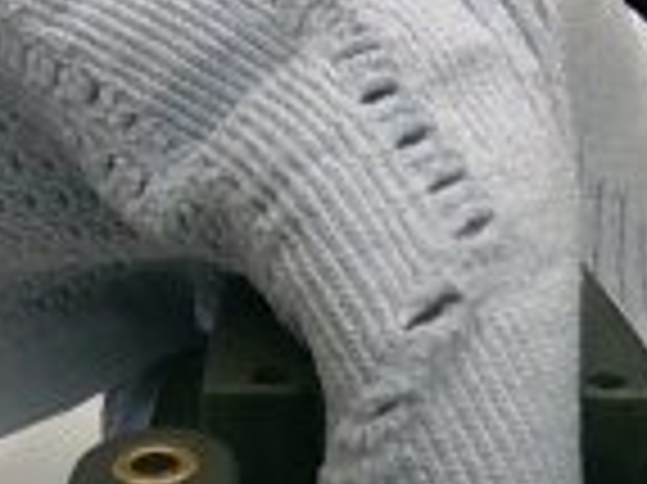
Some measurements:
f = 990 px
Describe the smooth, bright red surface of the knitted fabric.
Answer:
It's not smooth or red; it's ribbed and pale grey-blue.
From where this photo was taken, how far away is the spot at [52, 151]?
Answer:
approximately 9.0 cm
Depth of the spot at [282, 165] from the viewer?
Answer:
approximately 8.0 cm
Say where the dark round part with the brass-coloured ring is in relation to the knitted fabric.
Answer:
It is below the knitted fabric, towards the lower left of the view.
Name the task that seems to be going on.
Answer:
Handling a knitted garment
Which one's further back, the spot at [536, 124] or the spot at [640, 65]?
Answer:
the spot at [640, 65]
